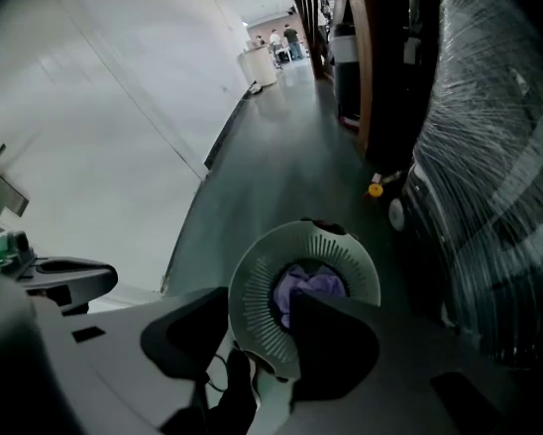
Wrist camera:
nearest pick (the spot at pixel (314, 111), the spot at pixel (271, 338)) = spot at pixel (271, 338)
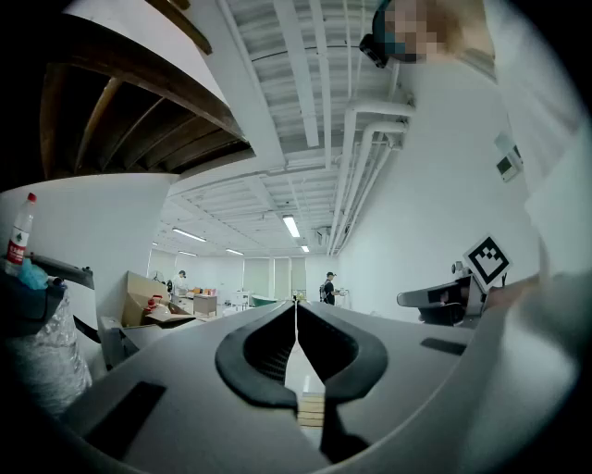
nearest pick (the spot at pixel (363, 238), the spot at pixel (179, 267)) = spot at pixel (363, 238)
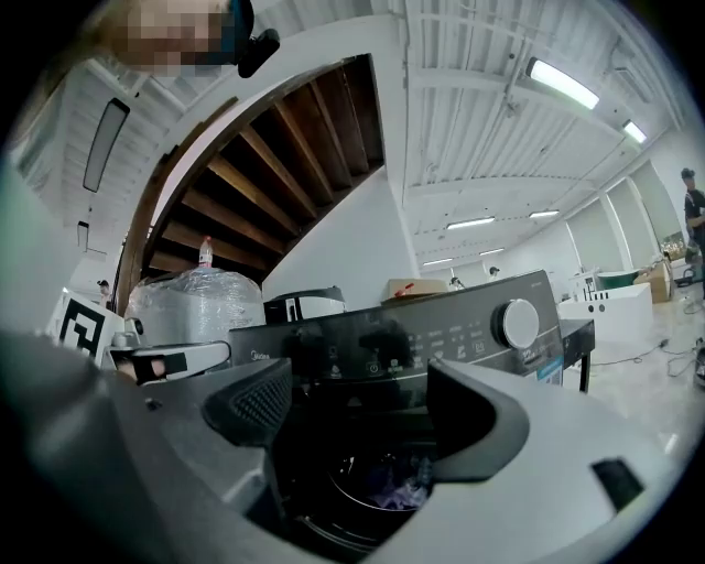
nearest pick (the spot at pixel (444, 193), the spot at pixel (457, 216)) = spot at pixel (444, 193)
